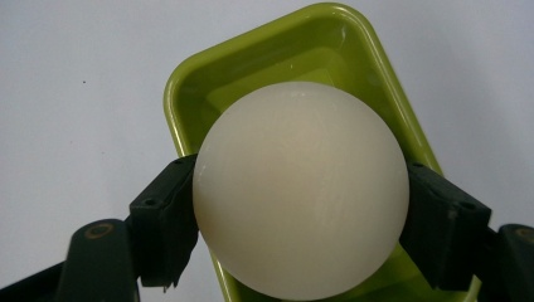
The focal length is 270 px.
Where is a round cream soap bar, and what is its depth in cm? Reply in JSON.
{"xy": [301, 178], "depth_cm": 6.6}
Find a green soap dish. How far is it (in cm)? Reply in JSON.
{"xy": [318, 47], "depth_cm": 12.5}
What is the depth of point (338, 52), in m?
0.124
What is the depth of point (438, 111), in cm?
13.4
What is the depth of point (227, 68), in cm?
12.2
